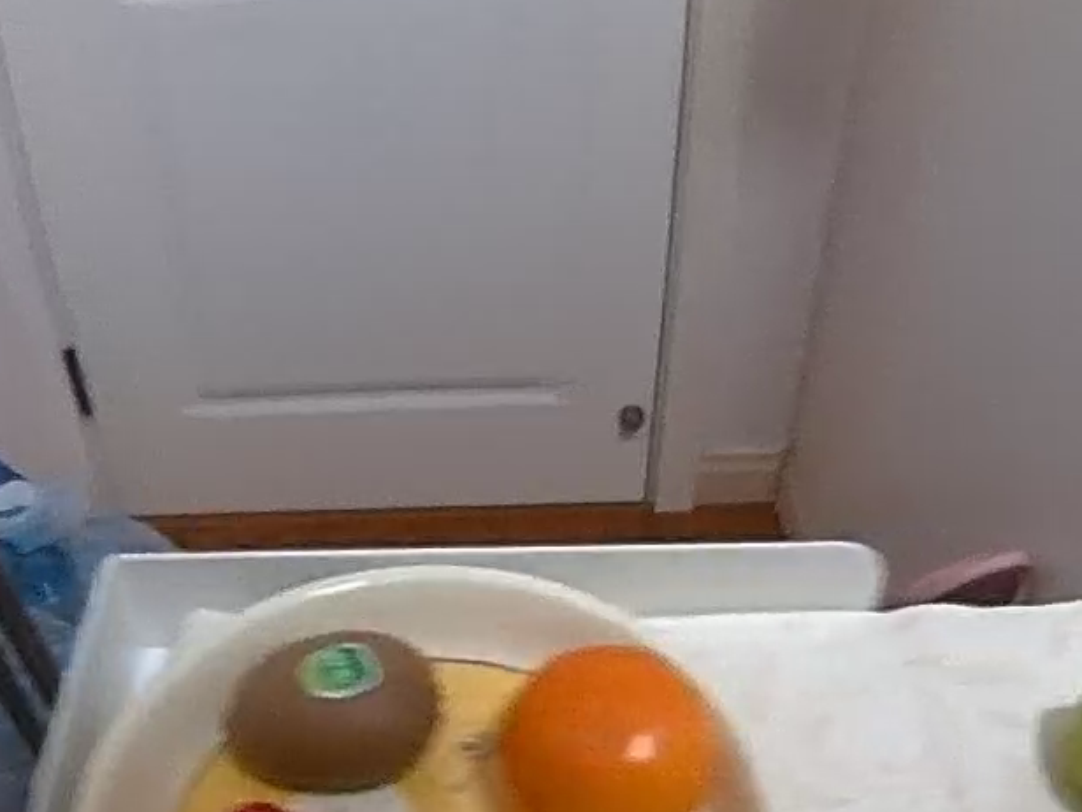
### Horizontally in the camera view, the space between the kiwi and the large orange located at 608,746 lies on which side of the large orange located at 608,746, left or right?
left

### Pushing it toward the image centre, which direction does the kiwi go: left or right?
right

